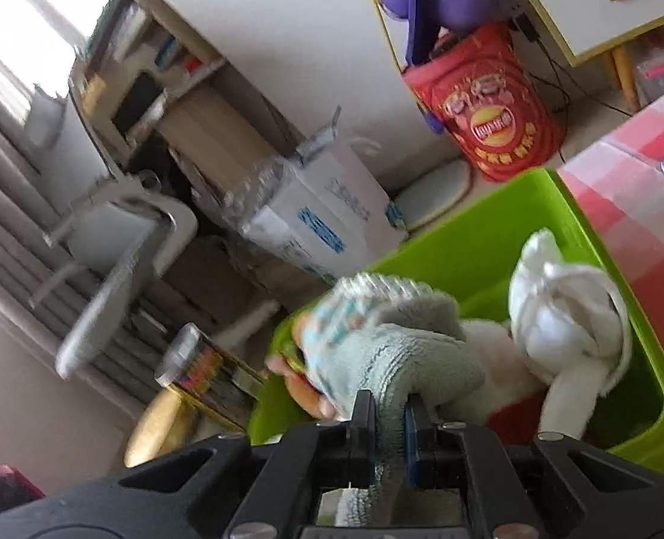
true distance point <475, 472> to point <340, 229> (centimetres) = 104
point <340, 229> z distance from camera (centimetres) = 110
depth at point <271, 396> (centimetres) = 32
distance between point <536, 206> and point <483, 505> (centimetres) = 26
range offset point <346, 71> behind point <483, 505> (centimetres) = 113
point <475, 472> camera distance (centimetres) = 7
d(point <346, 71>, point <106, 435>) (centimetres) = 157
measured depth of point <106, 435> (centimetres) = 153
